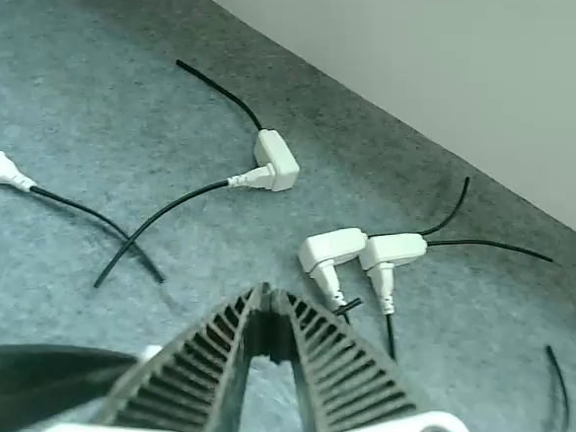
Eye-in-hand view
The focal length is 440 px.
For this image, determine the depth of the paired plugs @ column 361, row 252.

364 mm

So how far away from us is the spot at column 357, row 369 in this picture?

91 mm

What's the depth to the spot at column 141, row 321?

317 mm

